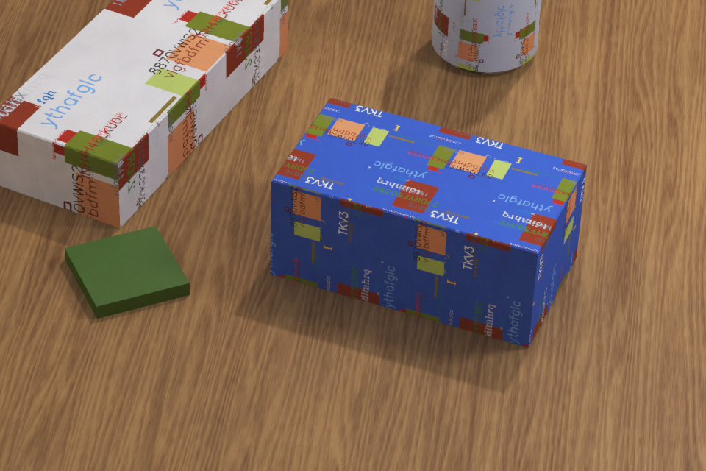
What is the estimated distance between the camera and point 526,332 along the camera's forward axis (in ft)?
4.535

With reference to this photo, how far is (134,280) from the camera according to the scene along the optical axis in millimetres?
1411

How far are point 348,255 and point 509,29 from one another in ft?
0.790

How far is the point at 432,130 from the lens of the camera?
1429 millimetres

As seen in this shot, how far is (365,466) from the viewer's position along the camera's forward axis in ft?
4.307

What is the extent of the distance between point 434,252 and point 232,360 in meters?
0.126

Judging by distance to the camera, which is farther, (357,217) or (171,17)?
(171,17)

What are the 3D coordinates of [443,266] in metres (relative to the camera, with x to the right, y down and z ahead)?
(0.050, 0.017, 1.377)

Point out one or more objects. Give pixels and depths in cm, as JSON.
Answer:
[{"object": "tile", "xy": [126, 271], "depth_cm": 141.6}]

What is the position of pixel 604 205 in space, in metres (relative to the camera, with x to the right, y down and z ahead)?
(0.150, -0.018, 1.491)

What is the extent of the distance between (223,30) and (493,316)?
10.98 inches

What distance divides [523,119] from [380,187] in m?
0.198

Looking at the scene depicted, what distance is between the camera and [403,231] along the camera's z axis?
4.506 ft

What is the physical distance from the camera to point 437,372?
4.501 ft

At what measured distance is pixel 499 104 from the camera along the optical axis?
1.568m

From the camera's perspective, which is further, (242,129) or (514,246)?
(242,129)

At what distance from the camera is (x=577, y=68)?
1.602m

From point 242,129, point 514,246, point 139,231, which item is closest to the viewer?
point 514,246
